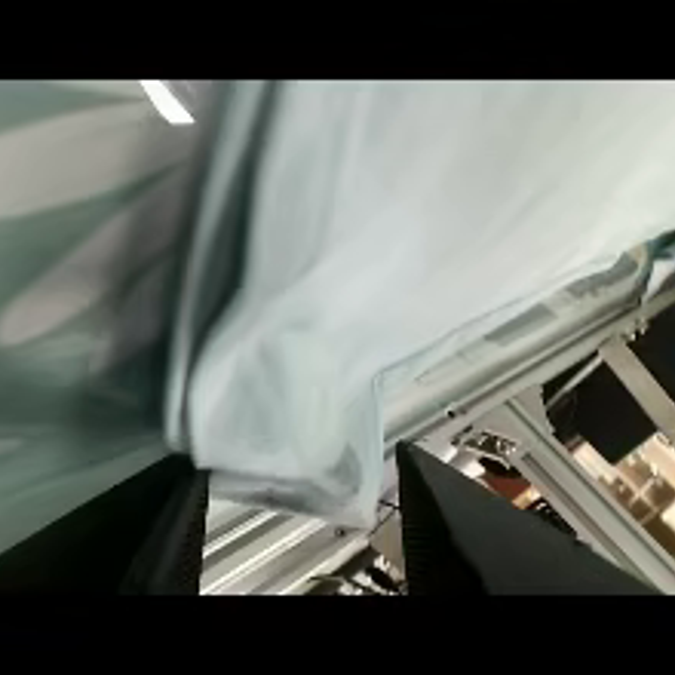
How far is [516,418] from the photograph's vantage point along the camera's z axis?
1.391 feet

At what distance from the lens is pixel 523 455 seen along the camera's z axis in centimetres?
42.4

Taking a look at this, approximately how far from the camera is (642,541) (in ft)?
1.339

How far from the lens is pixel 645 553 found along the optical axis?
1.333 feet

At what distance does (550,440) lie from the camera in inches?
16.72
